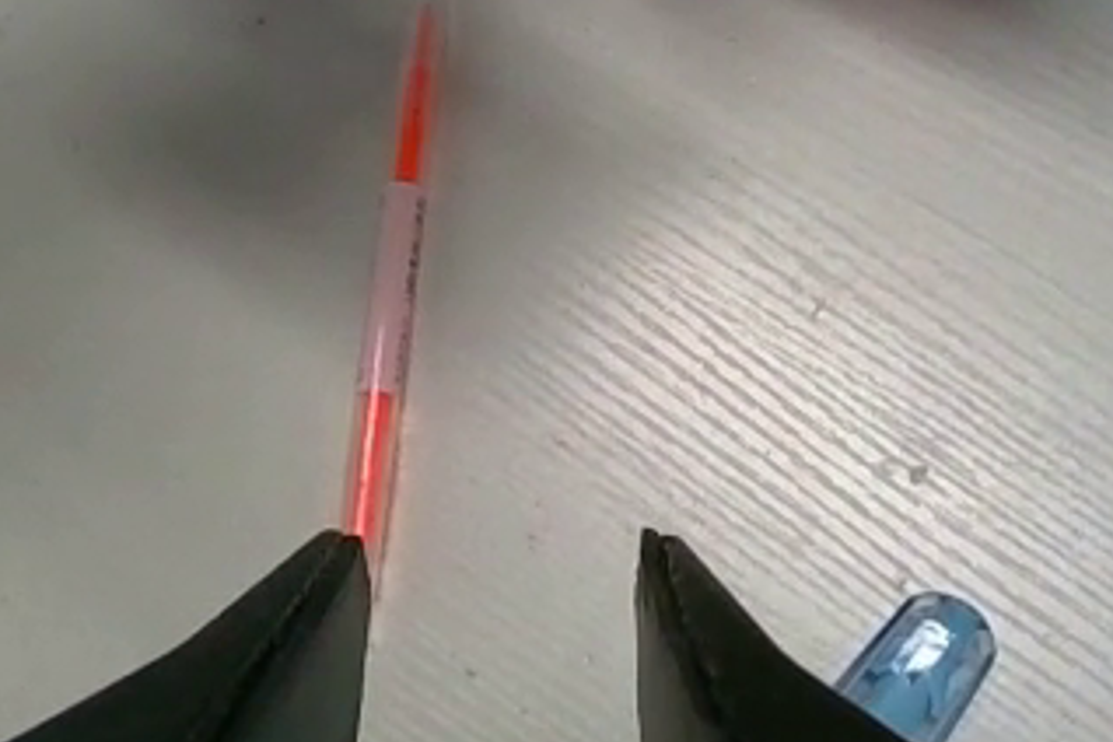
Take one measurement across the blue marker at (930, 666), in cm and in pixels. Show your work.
Actual size ≈ 2.1 cm
Edges: (878, 630), (973, 696)
Size in pixels = √((973 - 878)² + (696 - 630)²) = 116 px
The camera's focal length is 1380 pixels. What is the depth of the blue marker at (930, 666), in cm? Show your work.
Depth = focal length × actual size / size in pixels = 1380 × 2.1 / 116 = 25.0 cm
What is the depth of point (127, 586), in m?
0.307
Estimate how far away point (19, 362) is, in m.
0.324
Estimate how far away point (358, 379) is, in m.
0.308
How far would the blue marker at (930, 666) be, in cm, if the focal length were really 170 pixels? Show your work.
Depth = focal length × actual size / size in pixels = 170 × 2.1 / 116 = 3.1 cm
